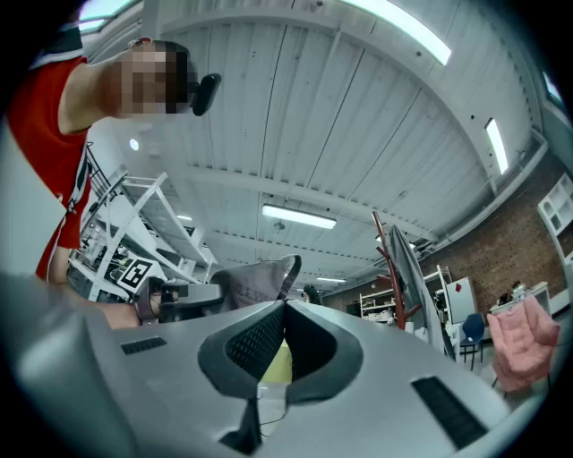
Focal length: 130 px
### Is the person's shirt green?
No, it's mostly red.

### From where this photo was taken, how far away is the coat rack at pixel <395, 283>?
Roughly 49 cm

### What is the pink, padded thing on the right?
It is an armchair.

### which is deeper the spot at <403, 185> or the spot at <384, 153>
The spot at <403, 185>

### How far does the spot at <200, 126> lie from the point of view of this shot?
Roughly 131 cm

### Depth estimate for the spot at <384, 157>, please.
Roughly 143 cm

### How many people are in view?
There is one person in view.

